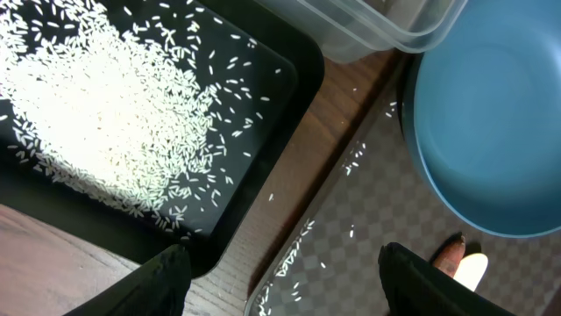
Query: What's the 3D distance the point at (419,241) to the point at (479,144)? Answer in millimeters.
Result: approximately 105mm
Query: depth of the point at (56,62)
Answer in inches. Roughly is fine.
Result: approximately 8in
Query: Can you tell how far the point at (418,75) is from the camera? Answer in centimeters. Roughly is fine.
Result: approximately 20cm
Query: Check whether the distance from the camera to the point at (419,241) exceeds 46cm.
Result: no
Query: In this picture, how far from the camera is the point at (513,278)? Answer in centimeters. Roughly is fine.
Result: approximately 28cm
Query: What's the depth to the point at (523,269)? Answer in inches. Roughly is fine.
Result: approximately 11in
